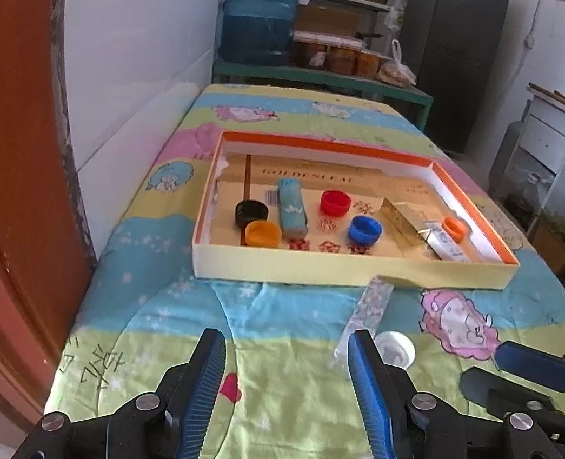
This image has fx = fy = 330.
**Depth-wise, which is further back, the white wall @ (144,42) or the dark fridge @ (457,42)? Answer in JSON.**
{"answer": "dark fridge"}

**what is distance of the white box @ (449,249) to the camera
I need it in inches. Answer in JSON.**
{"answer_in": 11.8}

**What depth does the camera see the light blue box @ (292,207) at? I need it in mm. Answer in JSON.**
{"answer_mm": 311}

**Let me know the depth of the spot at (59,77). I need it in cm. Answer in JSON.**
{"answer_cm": 15.6}

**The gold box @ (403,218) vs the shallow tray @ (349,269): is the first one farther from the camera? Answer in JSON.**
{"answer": true}

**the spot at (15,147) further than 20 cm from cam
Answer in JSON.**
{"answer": false}

